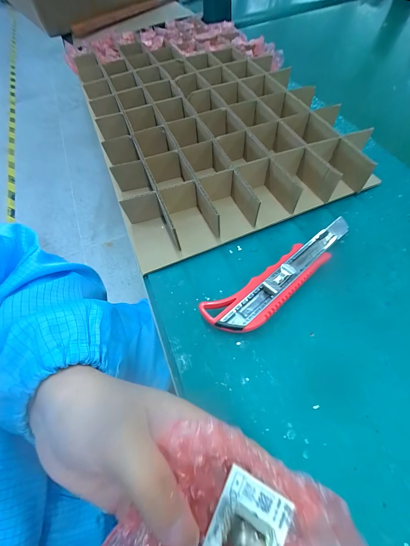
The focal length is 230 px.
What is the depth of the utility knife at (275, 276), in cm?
23.1
